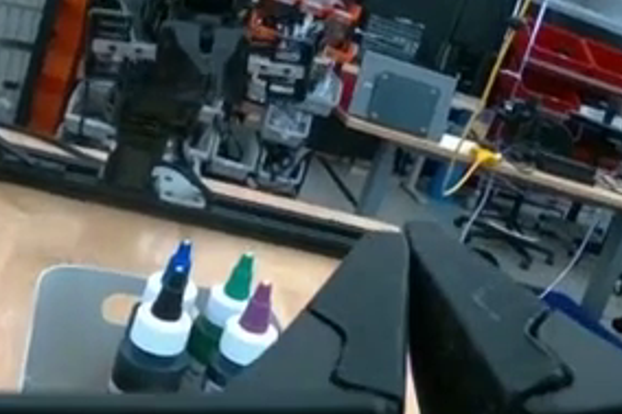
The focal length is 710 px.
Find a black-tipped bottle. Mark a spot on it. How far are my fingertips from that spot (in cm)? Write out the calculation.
Where the fingertips would meet: at (402, 248), depth ≈ 10.9 cm
Black-tipped bottle: at (152, 362), depth ≈ 33.9 cm
Forward = object depth - fingertip depth = 33.9 - 10.9 = 23.0 cm
Right of the fingertips ≈ -9.8 cm
Down from the fingertips ≈ 9.4 cm
Total distance = √(forward² + right² + down²) = √(23.0² + (-9.8)² + 9.4²) = 26.7 cm
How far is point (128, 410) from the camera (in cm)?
3.5
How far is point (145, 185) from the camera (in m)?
0.759
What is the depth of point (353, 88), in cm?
244.8
